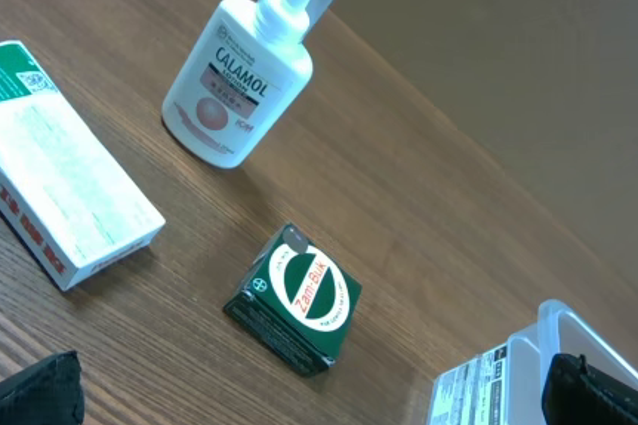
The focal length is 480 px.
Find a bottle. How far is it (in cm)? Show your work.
Position in the image: (244, 74)
Endpoints: (210, 21), (305, 84)
Apparent span = √((305 - 210)² + (84 - 21)²) = 114 px
Actual span ≈ 6.1 cm
Depth = focal length × actual span / apparent span = 480 × 6.1 / 114 = 25.7 cm
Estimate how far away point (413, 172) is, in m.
0.478
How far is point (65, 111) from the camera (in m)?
0.230
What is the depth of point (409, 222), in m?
0.420
